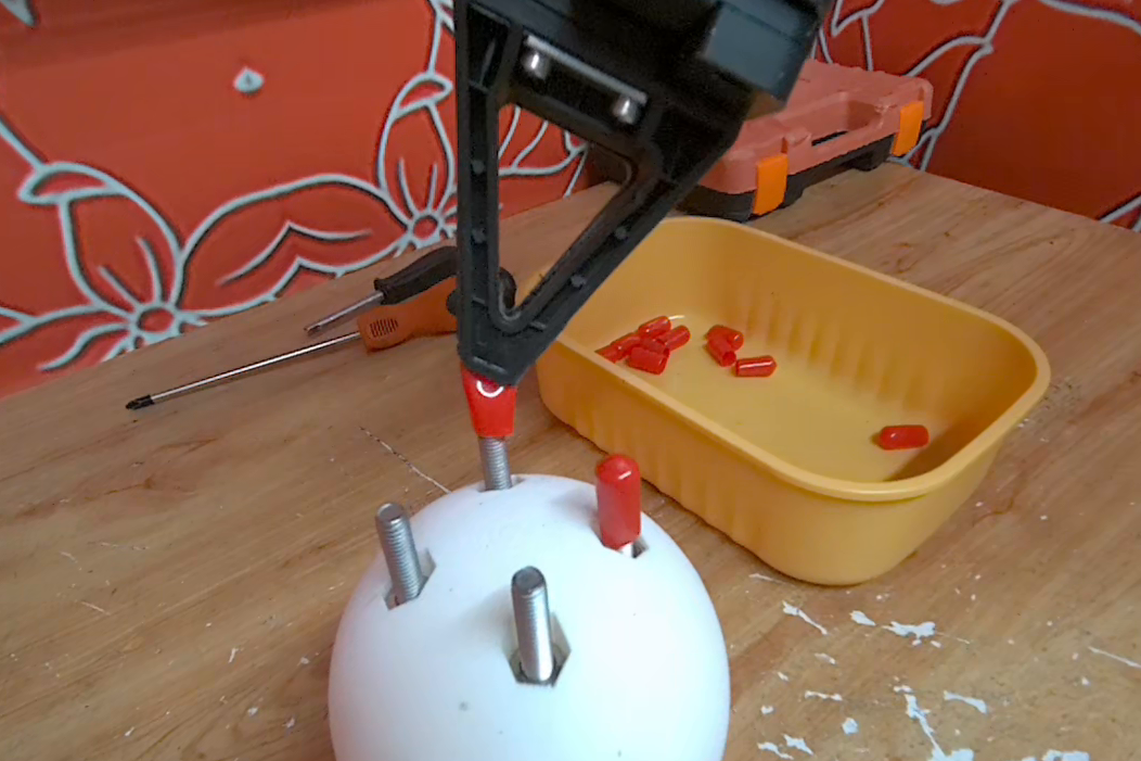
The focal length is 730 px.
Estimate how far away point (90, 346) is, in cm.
52.6
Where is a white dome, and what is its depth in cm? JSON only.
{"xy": [528, 713], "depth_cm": 17.4}
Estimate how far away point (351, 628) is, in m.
0.21
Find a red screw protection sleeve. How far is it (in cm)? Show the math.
Position in the image: (617, 499)
Endpoints: (617, 455), (620, 549)
Size in the image = √((620 - 617)² + (549 - 455)²) = 94 px
Actual size ≈ 2.4 cm
Distance = focal length × actual size / size in the image = 730 × 2.4 / 94 = 18.6 cm
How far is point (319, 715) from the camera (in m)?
0.29
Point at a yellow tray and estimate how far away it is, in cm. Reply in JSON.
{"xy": [951, 485], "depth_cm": 29.7}
